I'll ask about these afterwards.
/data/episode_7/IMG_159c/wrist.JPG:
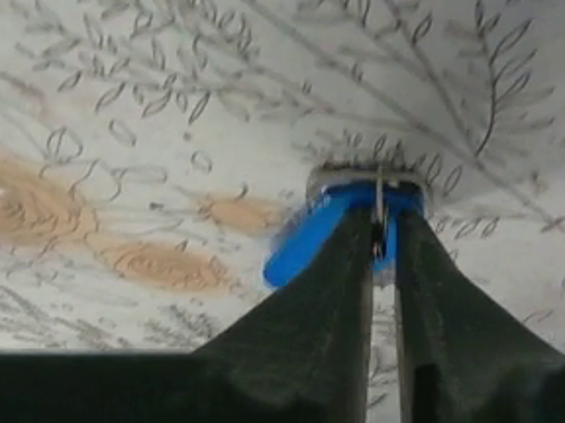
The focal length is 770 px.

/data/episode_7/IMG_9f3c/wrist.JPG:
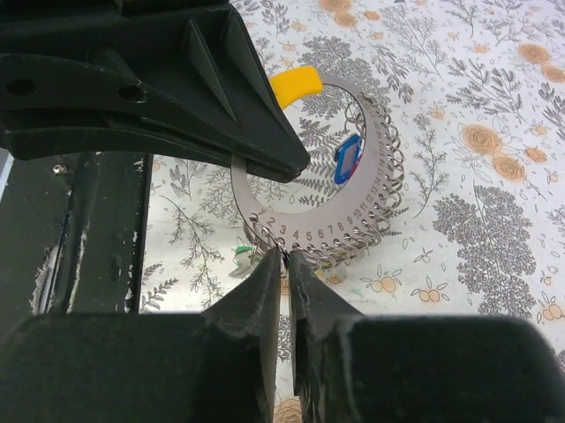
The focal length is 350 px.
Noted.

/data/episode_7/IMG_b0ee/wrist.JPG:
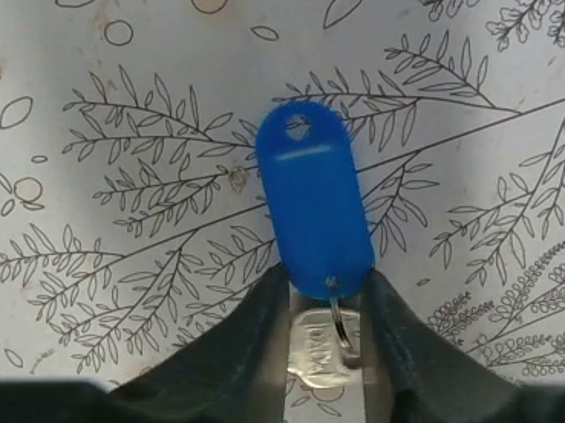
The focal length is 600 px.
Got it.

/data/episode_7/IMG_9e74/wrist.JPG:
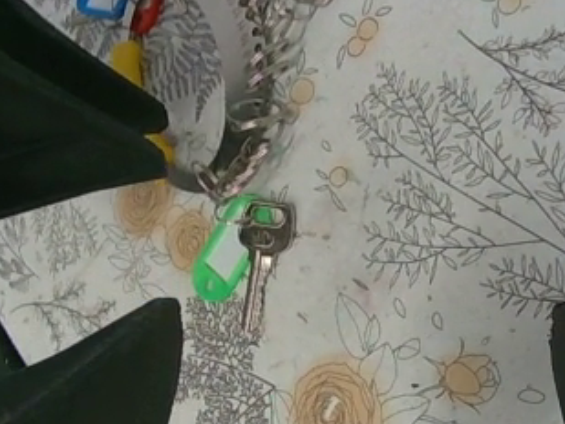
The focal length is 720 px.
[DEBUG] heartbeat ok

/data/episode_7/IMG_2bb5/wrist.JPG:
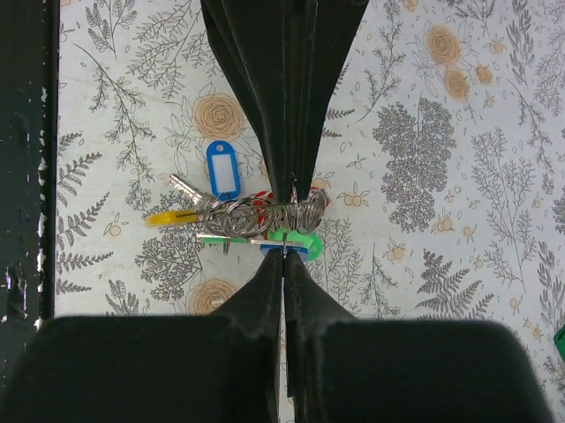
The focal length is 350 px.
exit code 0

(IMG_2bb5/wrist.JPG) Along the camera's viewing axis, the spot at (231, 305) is 86 mm out.
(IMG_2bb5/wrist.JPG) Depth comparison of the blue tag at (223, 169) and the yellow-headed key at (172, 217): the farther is the blue tag.
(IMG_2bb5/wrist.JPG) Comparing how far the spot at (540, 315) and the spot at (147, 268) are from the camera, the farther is the spot at (540, 315).
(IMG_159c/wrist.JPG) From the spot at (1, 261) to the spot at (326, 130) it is 108 mm.
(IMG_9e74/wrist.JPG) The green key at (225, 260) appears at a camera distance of 300 mm.
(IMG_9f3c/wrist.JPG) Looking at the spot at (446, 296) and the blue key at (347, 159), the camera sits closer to the blue key at (347, 159).
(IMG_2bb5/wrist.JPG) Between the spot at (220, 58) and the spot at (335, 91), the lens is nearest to the spot at (220, 58).
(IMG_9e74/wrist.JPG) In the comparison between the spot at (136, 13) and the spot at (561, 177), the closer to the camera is the spot at (561, 177).
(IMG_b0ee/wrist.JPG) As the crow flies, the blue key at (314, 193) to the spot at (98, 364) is 77 mm.
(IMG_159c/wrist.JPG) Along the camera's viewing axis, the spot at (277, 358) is 77 mm out.
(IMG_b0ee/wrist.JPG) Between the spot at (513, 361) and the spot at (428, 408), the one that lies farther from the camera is the spot at (513, 361).
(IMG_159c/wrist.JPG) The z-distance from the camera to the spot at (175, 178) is 156 mm.
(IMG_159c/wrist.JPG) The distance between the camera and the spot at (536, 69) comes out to 111 mm.
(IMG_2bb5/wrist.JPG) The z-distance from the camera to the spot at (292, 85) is 107 mm.
